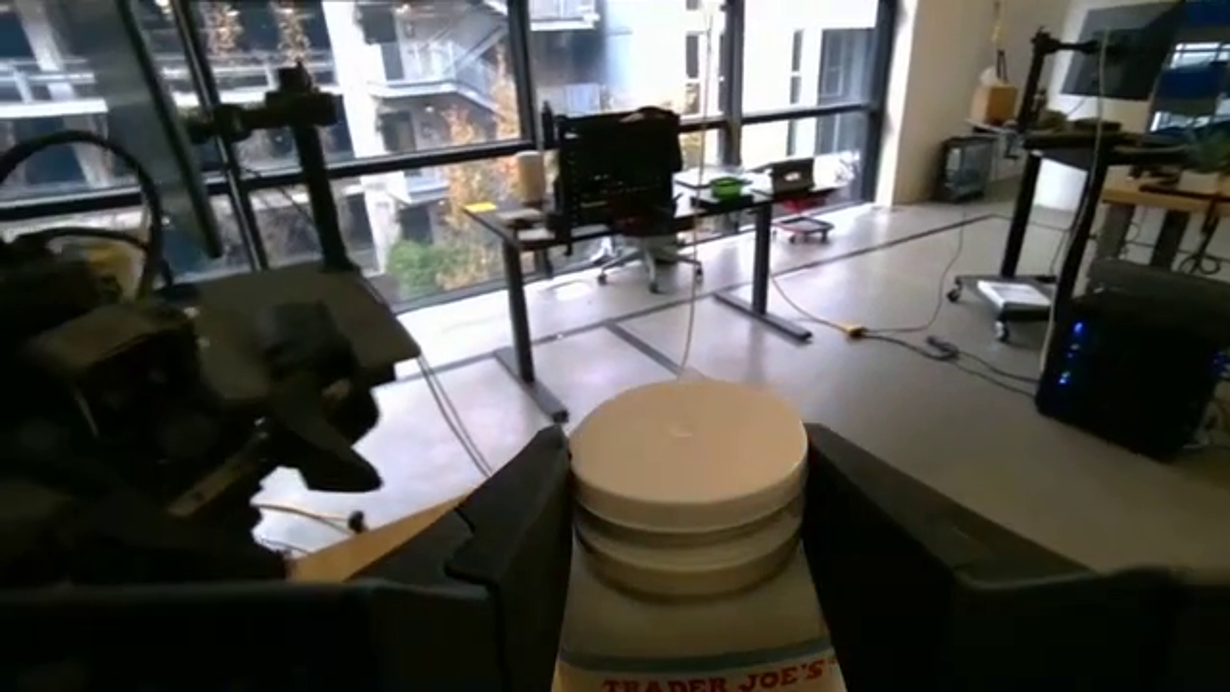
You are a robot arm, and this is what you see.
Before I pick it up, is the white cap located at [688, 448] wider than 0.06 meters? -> no
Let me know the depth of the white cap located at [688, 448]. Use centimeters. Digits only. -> 9.3
